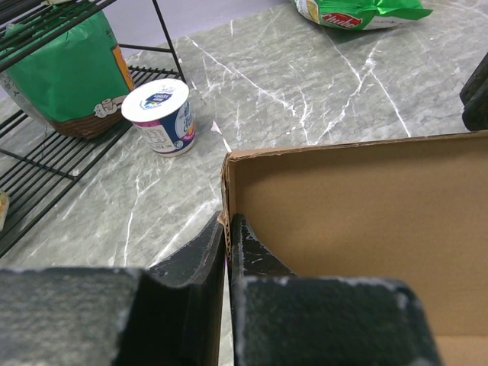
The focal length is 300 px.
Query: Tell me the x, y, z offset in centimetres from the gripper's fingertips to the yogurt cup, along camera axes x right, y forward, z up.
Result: -8.2, 15.4, 9.7
